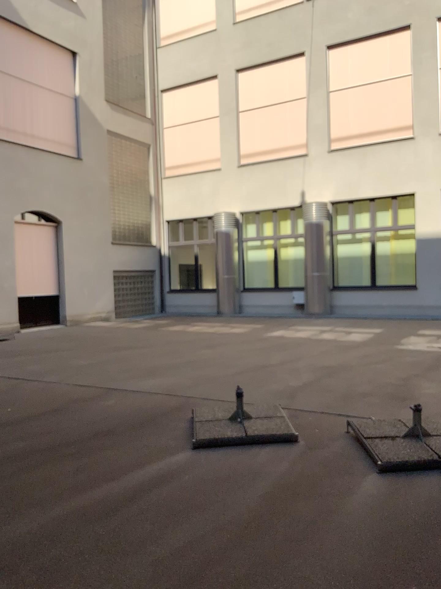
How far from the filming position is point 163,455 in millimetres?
3893

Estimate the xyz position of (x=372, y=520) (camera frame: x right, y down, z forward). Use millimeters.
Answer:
(850, 1279, 2797)

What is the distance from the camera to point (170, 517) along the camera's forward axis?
2.92 metres

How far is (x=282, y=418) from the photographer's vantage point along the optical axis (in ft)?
14.7

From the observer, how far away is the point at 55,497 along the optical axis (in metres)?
3.26

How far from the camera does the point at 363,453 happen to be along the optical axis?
3727 millimetres

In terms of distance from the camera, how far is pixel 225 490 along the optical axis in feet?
10.6

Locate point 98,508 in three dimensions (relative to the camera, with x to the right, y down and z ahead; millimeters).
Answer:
(-759, 1332, 3068)

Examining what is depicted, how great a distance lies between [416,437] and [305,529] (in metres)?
1.41

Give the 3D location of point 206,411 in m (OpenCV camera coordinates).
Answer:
(-0.14, 1.17, 4.88)

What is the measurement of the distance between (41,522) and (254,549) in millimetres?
1298

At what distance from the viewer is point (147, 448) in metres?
4.05

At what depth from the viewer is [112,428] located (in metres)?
4.55

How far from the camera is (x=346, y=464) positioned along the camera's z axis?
3.56 metres
